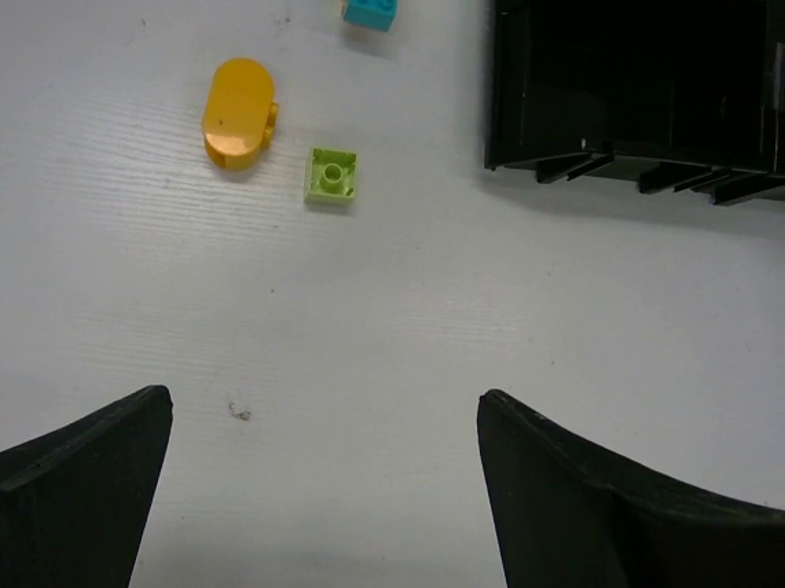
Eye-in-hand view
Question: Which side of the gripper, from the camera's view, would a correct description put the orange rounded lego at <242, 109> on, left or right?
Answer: left

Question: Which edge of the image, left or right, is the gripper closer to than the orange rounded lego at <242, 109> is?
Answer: right

